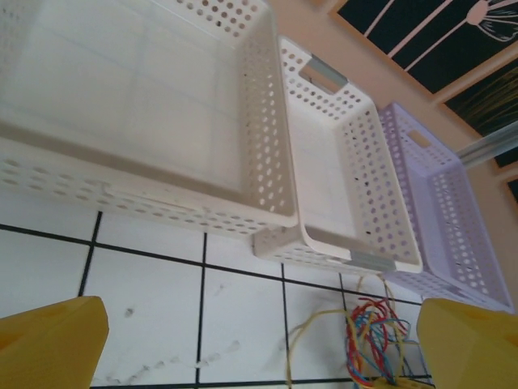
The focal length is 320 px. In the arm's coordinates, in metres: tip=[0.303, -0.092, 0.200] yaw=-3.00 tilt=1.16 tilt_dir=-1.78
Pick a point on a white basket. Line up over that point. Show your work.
White basket: at (142, 109)
Spot straight below the gripper: (93, 363)
Gap right in the picture ≈ -0.016 m (as if seen from straight overhead; perspective puts the point's pixel right of the landing spot)
Gap up in the picture ≈ 0.236 m
Picture right, in the arm's axes = (cos(yaw), sin(yaw)) = (cos(-3.00), sin(-3.00)) = (-0.990, -0.141)
Picture up, in the arm's axes = (-sin(yaw), cos(yaw)) = (0.141, -0.990)
Move = gap right × picture right + gap up × picture up = -0.016 × (-0.990, -0.141) + 0.236 × (0.141, -0.990) = (0.049, -0.231) m
Goal = tip + move = (0.303, -0.092) + (0.049, -0.231) = (0.352, -0.323) m
Length of the move = √(0.049² + (-0.231)²) = 0.236 m
Lined up already (within 0.02 m)? 0.236 ≥ 0.02, so no
